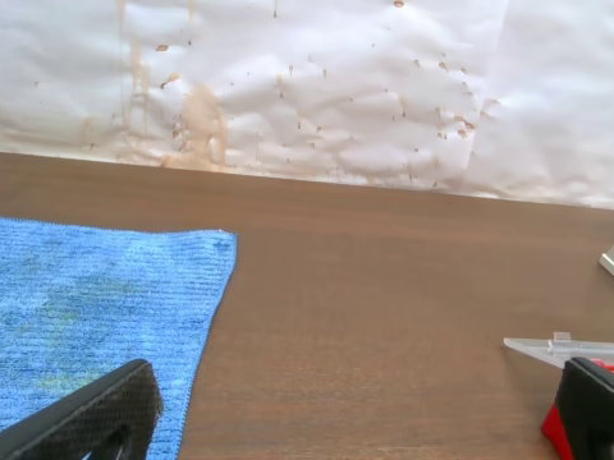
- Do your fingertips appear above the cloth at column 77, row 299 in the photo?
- No
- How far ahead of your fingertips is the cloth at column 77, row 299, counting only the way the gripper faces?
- About 19 centimetres
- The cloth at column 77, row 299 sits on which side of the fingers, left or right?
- Left
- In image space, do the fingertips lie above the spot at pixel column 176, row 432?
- Yes
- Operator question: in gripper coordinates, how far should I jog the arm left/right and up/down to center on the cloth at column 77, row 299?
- 23 centimetres to the left, 13 centimetres down
